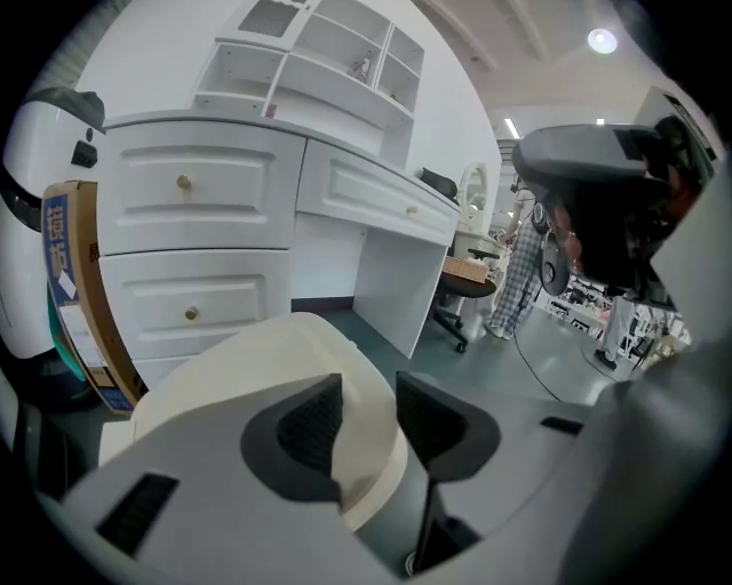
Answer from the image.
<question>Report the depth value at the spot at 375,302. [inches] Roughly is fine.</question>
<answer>Somewhere near 40 inches.</answer>
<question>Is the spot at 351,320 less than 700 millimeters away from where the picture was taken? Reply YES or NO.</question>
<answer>NO</answer>
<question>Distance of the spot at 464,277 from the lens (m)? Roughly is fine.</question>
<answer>About 0.86 meters from the camera.</answer>
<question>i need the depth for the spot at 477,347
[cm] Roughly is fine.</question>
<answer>The depth is 103 centimeters.</answer>
